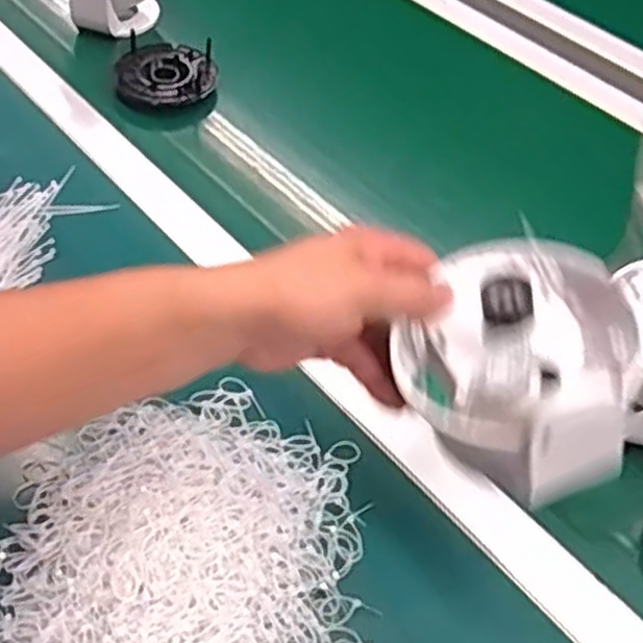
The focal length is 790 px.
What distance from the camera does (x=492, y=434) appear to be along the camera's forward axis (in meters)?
0.402

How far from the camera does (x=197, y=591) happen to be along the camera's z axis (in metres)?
0.430

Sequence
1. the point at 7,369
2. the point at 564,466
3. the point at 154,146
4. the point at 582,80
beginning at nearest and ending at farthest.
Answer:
the point at 7,369 → the point at 564,466 → the point at 154,146 → the point at 582,80

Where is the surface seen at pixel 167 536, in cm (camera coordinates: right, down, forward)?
(-8.9, 12.2, 44.2)

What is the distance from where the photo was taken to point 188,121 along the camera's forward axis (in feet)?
2.494

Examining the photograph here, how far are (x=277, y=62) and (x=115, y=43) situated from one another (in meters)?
0.184

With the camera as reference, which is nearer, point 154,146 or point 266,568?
point 266,568

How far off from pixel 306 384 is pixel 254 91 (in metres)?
0.450

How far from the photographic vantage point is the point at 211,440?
50.4 centimetres

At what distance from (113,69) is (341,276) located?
0.502 m

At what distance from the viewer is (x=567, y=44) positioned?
36.59 inches

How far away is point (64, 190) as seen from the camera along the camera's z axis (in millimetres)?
656

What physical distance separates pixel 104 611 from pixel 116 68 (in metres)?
0.556

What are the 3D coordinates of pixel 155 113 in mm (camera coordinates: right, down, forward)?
(-163, -202, 752)

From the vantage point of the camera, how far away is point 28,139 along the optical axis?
2.225 feet

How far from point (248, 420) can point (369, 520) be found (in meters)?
0.099

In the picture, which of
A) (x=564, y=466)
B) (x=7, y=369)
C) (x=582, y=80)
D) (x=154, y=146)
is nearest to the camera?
(x=7, y=369)

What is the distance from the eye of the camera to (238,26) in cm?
86.2

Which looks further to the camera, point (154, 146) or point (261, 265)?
point (154, 146)

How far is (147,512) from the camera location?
17.66 inches

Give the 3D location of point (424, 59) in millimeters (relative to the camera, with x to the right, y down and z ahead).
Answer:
(108, -294, 928)

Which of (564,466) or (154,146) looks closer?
(564,466)

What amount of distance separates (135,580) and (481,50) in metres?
0.725
